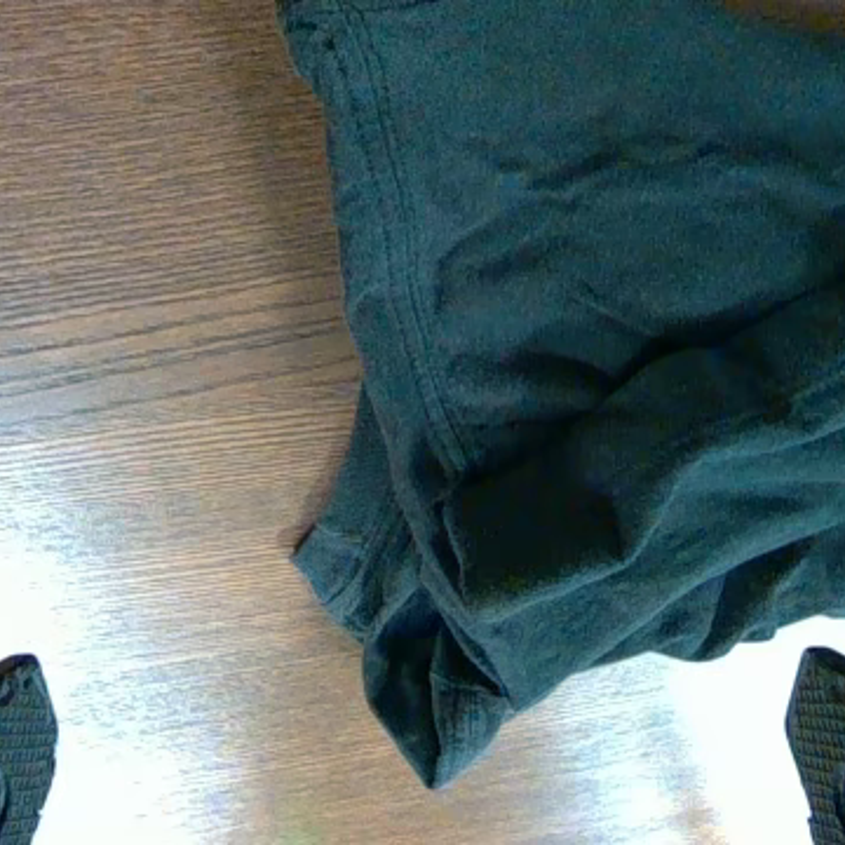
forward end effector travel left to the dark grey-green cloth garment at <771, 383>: 4 in.
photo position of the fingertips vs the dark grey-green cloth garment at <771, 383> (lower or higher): Lower.
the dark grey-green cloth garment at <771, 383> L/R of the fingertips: Right.
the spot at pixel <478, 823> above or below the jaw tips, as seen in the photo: Below.
